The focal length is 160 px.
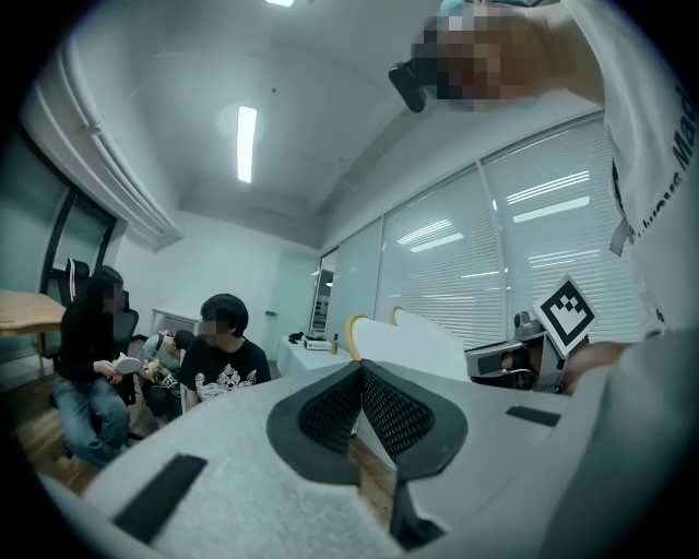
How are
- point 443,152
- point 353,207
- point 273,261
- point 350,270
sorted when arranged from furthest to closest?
point 273,261 → point 353,207 → point 350,270 → point 443,152

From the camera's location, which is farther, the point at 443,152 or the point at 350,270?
the point at 350,270

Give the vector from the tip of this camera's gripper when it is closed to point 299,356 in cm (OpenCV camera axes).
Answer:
(-45.6, 58.7, 117.9)

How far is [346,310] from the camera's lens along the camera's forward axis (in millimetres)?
1957

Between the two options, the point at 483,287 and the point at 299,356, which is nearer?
the point at 483,287

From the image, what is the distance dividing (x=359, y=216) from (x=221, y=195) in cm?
270.1

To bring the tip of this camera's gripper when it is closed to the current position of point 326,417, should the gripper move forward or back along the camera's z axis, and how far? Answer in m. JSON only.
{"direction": "back", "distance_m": 0.039}

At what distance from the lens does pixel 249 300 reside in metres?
2.563

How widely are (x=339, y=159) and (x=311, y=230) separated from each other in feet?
5.132

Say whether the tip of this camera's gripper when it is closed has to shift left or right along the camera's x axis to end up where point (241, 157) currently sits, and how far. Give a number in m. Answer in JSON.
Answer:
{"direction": "left", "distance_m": 1.324}

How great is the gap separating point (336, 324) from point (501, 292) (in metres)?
1.777

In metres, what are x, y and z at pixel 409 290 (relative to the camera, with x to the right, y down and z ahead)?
(0.431, 0.080, 1.241)

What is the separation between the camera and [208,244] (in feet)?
7.508

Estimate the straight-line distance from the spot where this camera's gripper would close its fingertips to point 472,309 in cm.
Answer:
96.5

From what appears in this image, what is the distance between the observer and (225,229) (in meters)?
2.470

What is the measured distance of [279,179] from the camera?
2579 millimetres

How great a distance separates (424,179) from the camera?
1.313m

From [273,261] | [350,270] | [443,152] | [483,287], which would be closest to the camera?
[483,287]

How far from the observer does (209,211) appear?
7.627 ft

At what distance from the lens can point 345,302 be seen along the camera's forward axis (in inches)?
79.32

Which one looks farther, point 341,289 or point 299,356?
point 341,289

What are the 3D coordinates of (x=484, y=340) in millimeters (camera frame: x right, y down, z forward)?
(688, 313, 709)

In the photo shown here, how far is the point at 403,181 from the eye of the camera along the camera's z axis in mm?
1559

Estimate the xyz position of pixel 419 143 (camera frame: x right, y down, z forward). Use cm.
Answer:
(73.1, -150.4, 143.6)

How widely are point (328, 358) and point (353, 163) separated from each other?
250.3 cm

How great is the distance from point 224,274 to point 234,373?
2.444 metres

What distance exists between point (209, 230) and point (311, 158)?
214.4 cm
